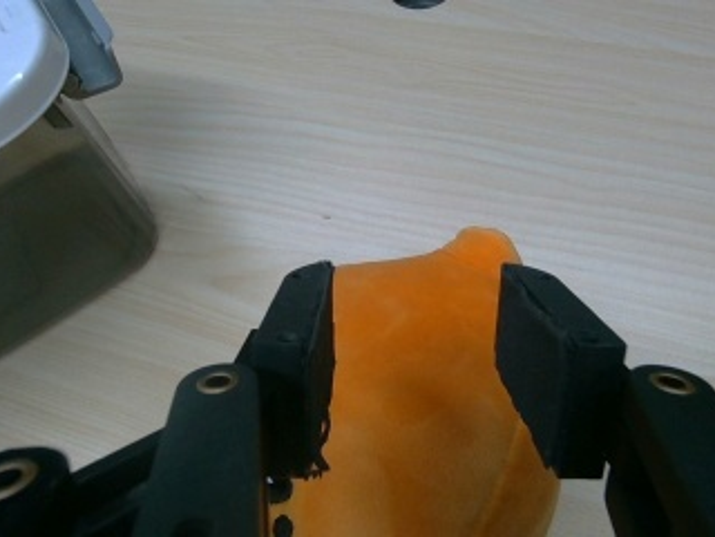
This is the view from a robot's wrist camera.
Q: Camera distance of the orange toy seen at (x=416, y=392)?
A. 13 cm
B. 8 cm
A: A
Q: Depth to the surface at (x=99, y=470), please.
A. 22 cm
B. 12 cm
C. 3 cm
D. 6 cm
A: D
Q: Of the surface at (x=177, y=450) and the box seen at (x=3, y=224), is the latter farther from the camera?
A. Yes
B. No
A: A
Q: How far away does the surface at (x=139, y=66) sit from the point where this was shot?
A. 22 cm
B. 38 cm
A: B
